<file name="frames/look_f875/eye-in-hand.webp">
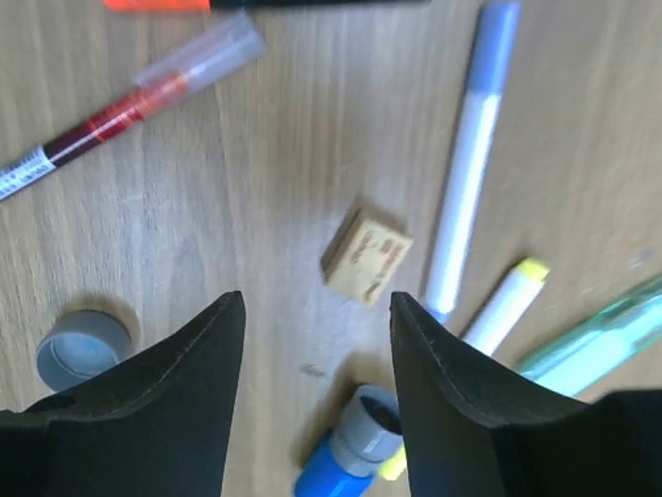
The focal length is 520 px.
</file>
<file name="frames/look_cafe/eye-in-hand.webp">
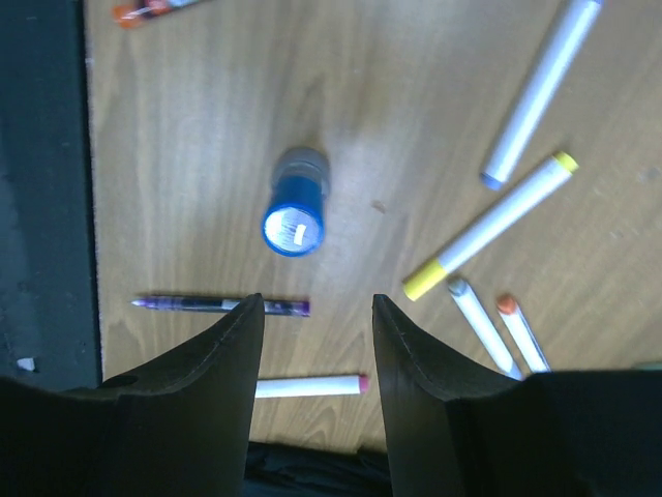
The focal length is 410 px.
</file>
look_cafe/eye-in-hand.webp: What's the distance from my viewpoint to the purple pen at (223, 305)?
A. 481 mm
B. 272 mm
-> B. 272 mm
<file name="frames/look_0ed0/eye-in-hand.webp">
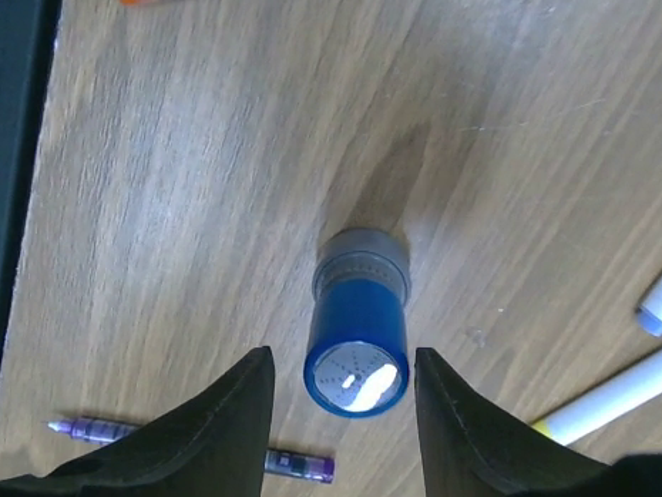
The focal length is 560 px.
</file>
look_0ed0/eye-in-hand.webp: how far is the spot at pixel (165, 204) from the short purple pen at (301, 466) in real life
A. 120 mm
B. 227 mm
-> A. 120 mm
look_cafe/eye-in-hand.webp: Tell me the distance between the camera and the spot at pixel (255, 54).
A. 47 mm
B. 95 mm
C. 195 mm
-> C. 195 mm
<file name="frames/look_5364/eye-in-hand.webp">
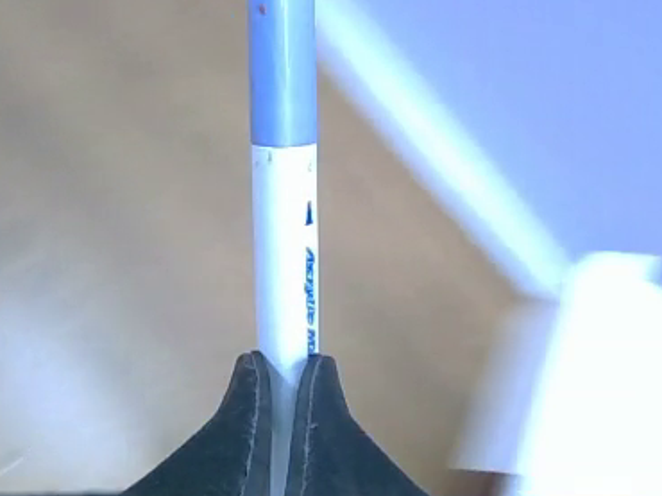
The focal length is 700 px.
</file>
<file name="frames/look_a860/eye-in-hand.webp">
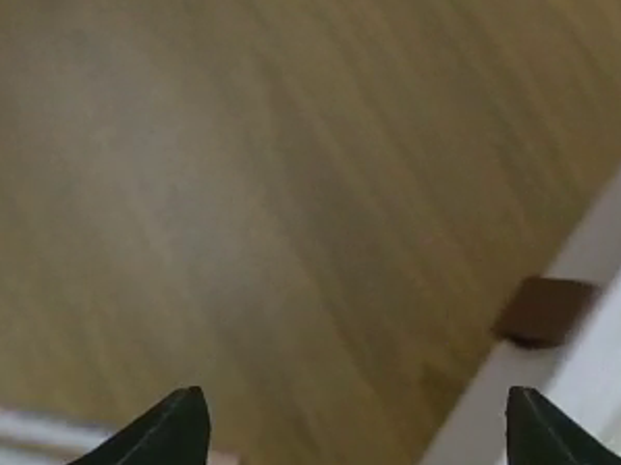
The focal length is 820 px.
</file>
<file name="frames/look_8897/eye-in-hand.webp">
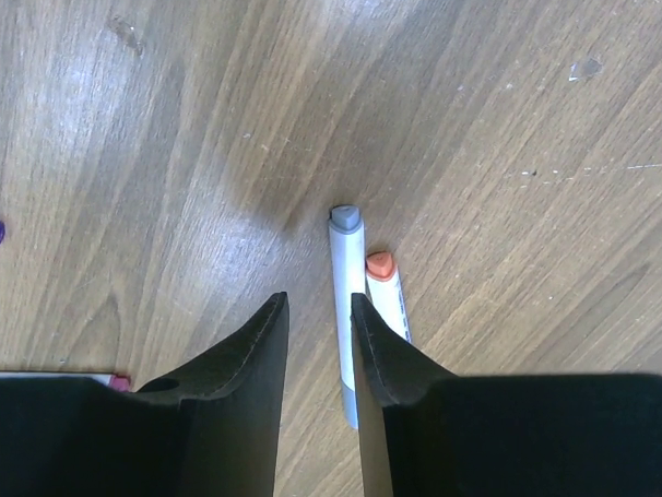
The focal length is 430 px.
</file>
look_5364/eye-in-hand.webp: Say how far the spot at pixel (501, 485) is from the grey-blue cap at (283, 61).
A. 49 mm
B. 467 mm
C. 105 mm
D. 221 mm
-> B. 467 mm
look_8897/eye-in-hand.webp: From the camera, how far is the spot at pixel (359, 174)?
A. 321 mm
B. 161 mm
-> B. 161 mm
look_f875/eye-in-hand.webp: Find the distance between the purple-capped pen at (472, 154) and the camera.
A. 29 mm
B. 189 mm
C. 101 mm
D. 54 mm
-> B. 189 mm
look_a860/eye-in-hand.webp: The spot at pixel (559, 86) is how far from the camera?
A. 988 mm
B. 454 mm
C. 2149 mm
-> B. 454 mm
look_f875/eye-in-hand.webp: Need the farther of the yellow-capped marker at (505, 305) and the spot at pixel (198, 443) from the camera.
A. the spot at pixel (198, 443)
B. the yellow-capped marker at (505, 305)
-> B. the yellow-capped marker at (505, 305)
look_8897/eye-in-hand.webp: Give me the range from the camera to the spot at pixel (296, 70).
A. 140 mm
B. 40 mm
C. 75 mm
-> A. 140 mm
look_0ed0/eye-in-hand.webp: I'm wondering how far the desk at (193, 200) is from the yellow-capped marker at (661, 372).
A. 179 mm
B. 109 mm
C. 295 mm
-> A. 179 mm
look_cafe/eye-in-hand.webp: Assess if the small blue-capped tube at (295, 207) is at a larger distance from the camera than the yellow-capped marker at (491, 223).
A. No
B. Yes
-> A. No
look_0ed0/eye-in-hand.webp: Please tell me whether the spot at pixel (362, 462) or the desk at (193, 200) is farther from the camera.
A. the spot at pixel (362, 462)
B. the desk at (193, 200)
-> A. the spot at pixel (362, 462)
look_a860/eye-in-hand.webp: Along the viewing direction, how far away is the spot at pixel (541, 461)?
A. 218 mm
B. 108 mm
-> B. 108 mm
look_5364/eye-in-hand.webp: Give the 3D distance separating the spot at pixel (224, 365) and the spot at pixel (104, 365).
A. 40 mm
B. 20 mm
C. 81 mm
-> C. 81 mm
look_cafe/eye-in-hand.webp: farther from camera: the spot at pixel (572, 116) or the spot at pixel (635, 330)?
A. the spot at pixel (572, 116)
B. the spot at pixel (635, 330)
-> B. the spot at pixel (635, 330)
